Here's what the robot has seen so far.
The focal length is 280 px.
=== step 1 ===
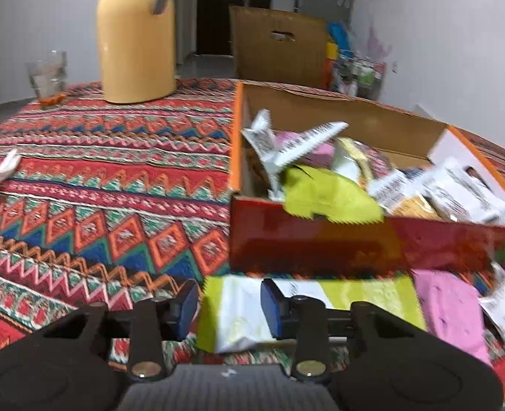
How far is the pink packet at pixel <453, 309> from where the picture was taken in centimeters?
16.4 cm.
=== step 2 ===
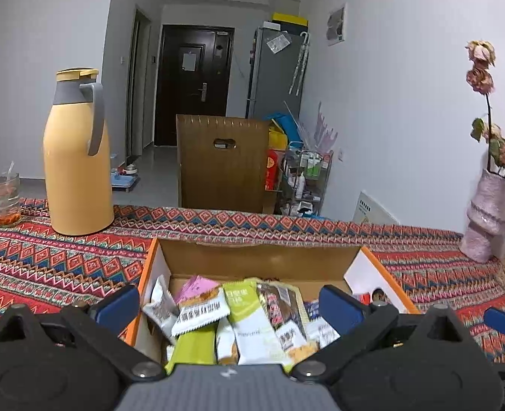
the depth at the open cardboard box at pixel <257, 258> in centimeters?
41.1 cm.
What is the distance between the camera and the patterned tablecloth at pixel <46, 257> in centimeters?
38.1 cm.
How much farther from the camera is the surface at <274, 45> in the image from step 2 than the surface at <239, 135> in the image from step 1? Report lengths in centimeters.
242.8 cm.
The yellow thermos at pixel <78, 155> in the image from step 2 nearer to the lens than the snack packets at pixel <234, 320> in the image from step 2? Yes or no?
No.
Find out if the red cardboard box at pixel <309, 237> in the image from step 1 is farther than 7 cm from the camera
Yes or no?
Yes.
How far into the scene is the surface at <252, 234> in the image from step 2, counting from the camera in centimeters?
57.0 cm.
